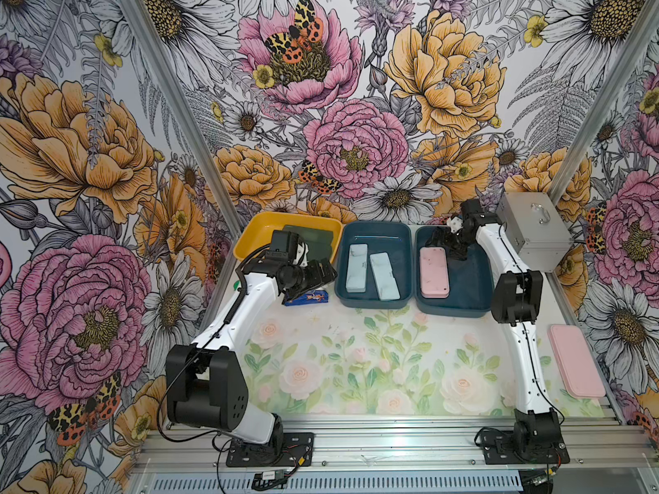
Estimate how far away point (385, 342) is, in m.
0.94
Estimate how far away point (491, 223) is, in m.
0.84
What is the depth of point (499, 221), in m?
0.84
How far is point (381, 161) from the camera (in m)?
1.05
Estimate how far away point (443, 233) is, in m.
1.01
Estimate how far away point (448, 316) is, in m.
0.99
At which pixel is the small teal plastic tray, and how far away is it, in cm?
(352, 232), 113.4 cm
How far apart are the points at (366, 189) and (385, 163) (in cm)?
12.5
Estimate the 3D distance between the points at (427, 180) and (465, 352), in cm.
59.1
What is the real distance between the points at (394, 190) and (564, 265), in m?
0.66
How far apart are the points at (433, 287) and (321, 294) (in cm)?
36.9
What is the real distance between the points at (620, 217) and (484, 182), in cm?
41.4
